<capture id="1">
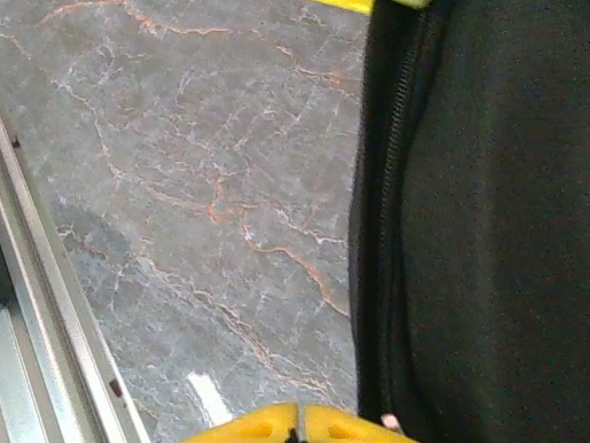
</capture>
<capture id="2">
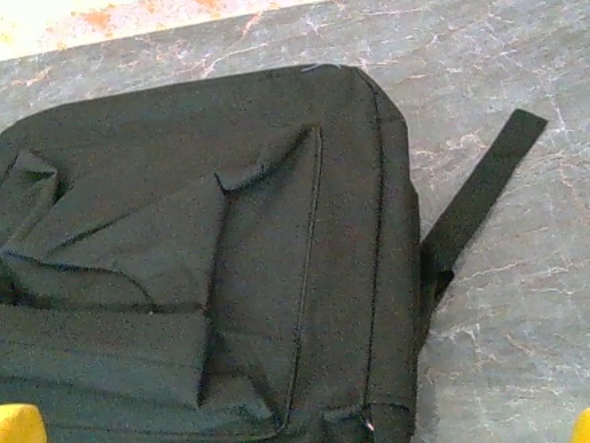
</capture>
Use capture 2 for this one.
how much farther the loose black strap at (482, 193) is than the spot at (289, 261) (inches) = 4.0
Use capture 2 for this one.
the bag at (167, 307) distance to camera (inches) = 10.5
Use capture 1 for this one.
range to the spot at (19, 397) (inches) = 11.2
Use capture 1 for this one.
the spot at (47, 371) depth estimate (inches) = 11.2
